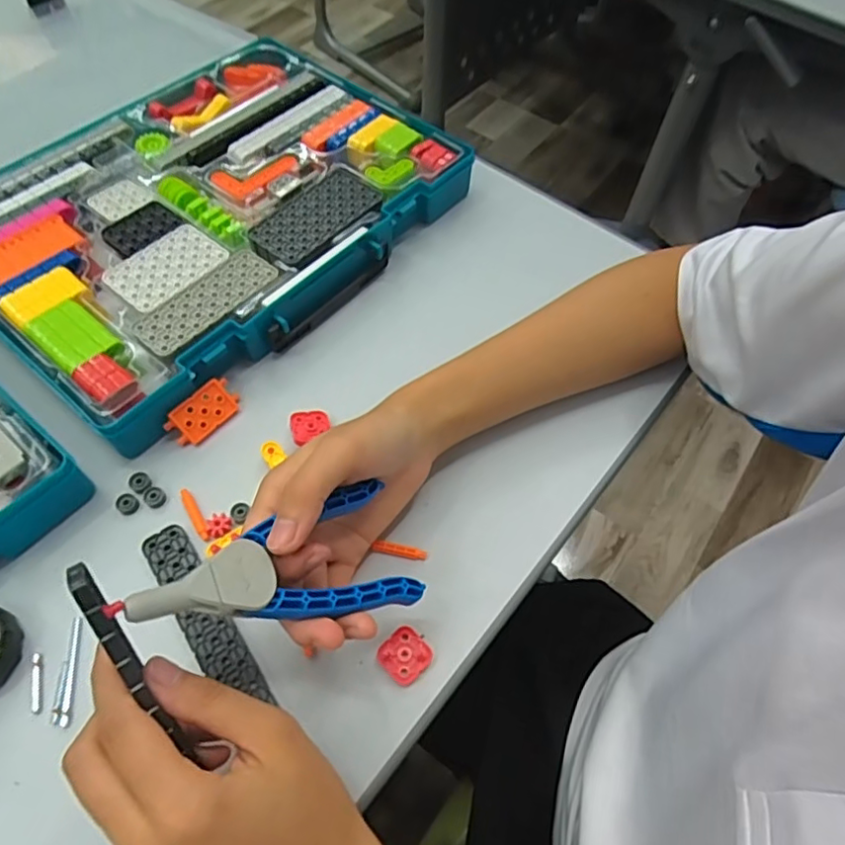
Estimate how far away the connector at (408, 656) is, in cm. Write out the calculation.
Edge pixels: (423, 636), (386, 673)
True span ≈ 2.8 cm
Span in the image = √((423 − 386)² + (673 − 636)²) = 52 px
Focal length ≈ 590 px
Depth = focal length × true span ÷ span in the image = 590 × 2.8 ÷ 52 = 31.8 cm
